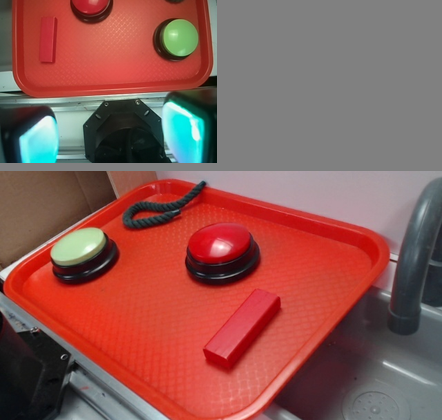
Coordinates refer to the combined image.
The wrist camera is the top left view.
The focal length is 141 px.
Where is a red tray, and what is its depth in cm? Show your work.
Location: (109, 57)
Edge pixels: (12, 28), (209, 28)
Size in the image = 209 - 12 = 197 px
Real size ≈ 40.8 cm
Distance from the camera = focal length · real size / size in the image = 141 · 40.8 / 197 = 29.2 cm
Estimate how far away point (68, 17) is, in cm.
29.2
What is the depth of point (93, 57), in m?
0.29
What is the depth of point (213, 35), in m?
0.30
